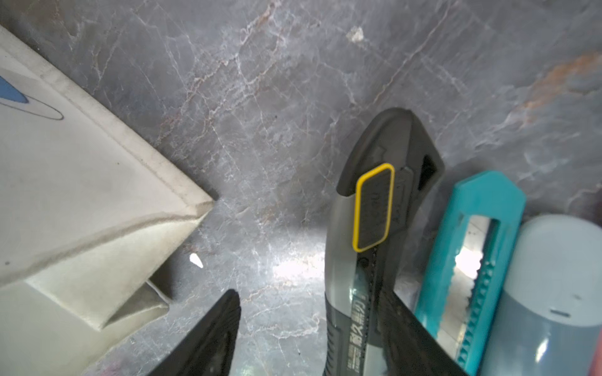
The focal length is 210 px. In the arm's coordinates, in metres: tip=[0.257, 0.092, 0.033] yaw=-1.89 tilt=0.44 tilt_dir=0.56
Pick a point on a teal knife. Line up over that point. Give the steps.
Teal knife: pixel (472, 261)
Spot straight below the gripper: (322, 269)
Error right in the picture ≈ 0.068 m
Error up in the picture ≈ 0.019 m
Picture right, in the arm's axes = (cos(yaw), sin(yaw)) = (cos(-1.89), sin(-1.89)) = (-0.314, -0.949)
Picture up, in the arm's axes = (-sin(yaw), cos(yaw)) = (0.949, -0.314)
Move = error right × picture right + error up × picture up = 0.068 × (-0.314, -0.949) + 0.019 × (0.949, -0.314) = (-0.003, -0.070) m
New position = tip + move = (0.257, 0.092) + (-0.003, -0.070) = (0.254, 0.022) m
Length of the move = √((-0.003)² + (-0.070)²) = 0.070 m
Lined up already (within 0.02 m)? 0.070 ≥ 0.02, so no
